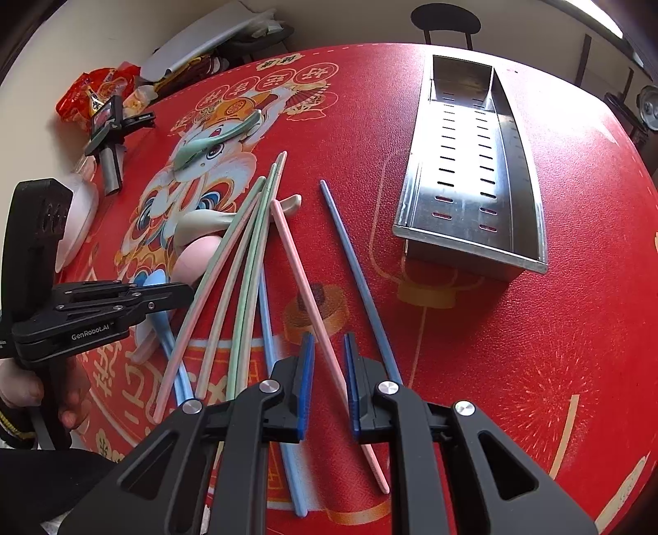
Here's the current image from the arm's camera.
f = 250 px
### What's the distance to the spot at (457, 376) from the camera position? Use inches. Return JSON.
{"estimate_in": 5.3}

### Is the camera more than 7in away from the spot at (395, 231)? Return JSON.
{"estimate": false}

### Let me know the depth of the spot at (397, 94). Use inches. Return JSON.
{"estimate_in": 9.5}

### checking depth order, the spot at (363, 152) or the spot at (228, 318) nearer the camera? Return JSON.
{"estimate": "spot at (228, 318)"}

